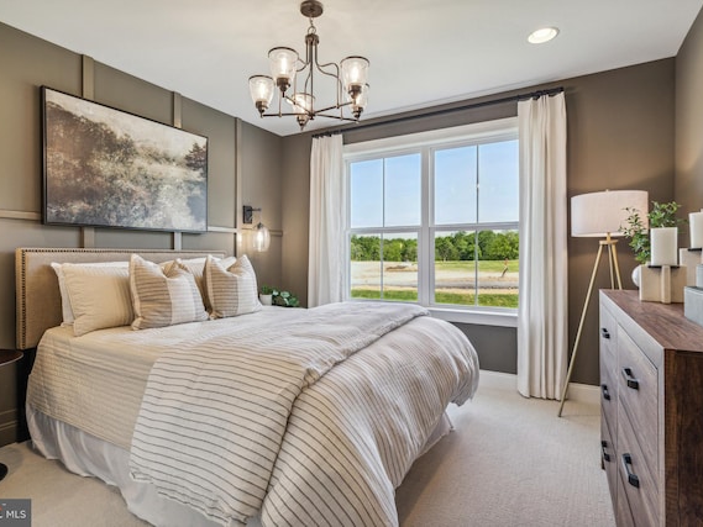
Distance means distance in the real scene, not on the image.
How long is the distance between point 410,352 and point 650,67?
295 cm

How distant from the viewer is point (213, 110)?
3789 millimetres

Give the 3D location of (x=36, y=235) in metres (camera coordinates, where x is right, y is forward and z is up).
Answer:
(-2.11, 2.52, 0.19)

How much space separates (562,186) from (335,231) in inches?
86.7

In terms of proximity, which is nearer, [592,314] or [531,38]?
[531,38]

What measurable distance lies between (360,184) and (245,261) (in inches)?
69.9

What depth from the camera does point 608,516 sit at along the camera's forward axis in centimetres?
182

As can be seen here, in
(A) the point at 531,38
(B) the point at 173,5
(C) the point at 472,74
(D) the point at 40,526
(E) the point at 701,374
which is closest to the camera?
(E) the point at 701,374

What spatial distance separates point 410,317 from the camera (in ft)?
8.38

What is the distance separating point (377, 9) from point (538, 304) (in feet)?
8.34

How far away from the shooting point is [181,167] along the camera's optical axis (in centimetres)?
340

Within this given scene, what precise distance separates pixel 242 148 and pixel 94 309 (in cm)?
243

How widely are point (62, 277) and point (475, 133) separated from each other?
349cm

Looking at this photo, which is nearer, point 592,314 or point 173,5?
point 173,5

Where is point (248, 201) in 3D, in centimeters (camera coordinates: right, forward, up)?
(-115, 425, 69)

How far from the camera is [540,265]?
3.28m

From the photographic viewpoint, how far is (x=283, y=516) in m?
1.17

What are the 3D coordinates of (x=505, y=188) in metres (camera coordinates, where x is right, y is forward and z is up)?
(1.45, 3.66, 0.71)

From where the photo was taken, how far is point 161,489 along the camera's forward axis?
4.76 feet

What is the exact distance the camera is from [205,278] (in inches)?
114

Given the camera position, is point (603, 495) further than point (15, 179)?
No

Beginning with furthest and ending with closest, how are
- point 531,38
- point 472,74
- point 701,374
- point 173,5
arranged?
1. point 472,74
2. point 531,38
3. point 173,5
4. point 701,374

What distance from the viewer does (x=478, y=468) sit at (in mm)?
2216
